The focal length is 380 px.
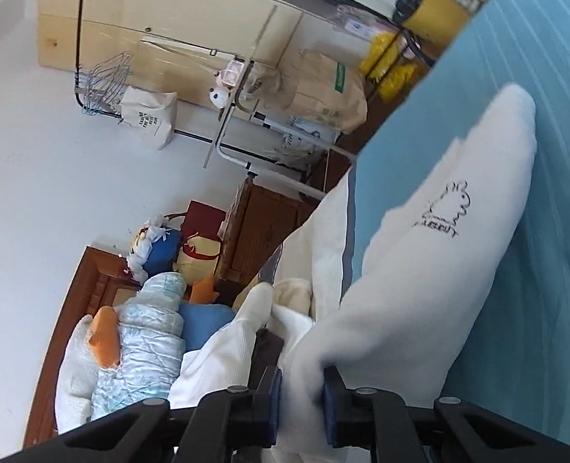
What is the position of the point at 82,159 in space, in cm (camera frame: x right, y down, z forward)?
(-103.4, -40.1, 175.2)

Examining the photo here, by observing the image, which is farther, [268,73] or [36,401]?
[268,73]

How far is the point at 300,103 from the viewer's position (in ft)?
5.109

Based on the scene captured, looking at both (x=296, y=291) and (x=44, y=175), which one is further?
(x=44, y=175)

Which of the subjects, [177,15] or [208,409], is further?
[177,15]

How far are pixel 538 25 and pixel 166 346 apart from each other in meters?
0.838

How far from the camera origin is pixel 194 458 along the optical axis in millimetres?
62

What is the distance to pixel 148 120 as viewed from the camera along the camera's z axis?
6.082 feet

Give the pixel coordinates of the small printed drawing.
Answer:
(445, 212)

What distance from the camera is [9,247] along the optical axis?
138.1 cm

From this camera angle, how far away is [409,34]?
1339 mm

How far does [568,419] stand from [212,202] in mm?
1841

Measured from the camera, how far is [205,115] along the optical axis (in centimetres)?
221.1

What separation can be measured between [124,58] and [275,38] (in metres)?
0.828

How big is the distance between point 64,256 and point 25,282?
214 millimetres

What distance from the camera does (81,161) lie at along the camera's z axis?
174.5 centimetres

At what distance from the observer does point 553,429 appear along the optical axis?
0.525ft

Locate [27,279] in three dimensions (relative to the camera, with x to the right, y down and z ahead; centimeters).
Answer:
(-109.8, 16.1, 134.8)
